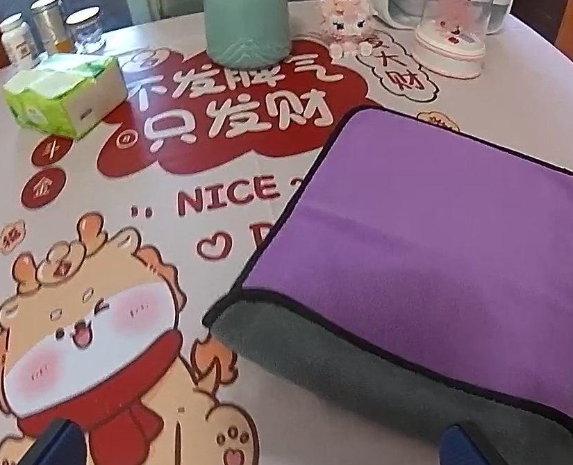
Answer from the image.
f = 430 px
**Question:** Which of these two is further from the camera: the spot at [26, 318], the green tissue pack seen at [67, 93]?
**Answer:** The green tissue pack seen at [67, 93].

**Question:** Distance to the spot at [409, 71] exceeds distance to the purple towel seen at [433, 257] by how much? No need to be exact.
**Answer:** 200 mm.

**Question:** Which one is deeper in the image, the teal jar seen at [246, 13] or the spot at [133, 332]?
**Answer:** The teal jar seen at [246, 13].

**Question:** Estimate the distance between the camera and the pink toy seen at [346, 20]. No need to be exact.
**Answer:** 521 mm.

